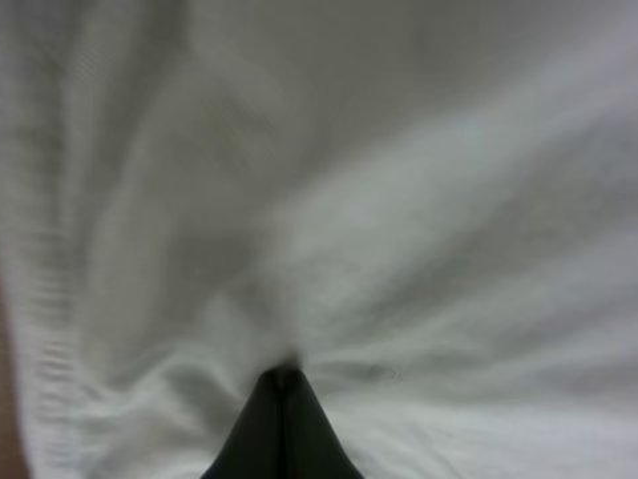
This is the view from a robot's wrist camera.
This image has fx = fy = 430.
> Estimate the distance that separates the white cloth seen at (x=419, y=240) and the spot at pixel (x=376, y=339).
24mm.
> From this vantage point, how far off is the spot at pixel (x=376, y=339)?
87mm.
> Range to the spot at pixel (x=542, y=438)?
105mm.
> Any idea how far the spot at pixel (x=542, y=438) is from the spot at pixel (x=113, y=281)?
103mm.
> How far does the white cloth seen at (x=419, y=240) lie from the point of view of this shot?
75mm.
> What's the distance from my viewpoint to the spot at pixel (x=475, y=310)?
83mm.
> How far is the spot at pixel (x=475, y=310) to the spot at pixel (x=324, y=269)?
30mm.
